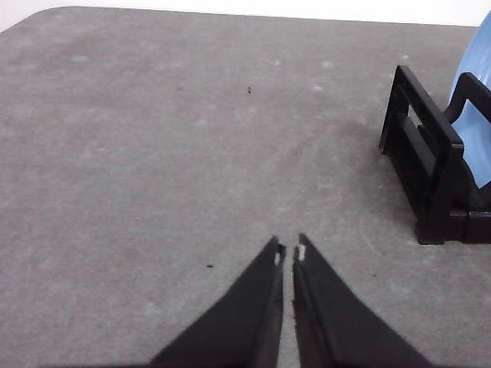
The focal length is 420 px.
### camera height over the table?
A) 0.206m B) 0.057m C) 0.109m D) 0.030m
A

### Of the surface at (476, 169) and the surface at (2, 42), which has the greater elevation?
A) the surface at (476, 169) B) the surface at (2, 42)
A

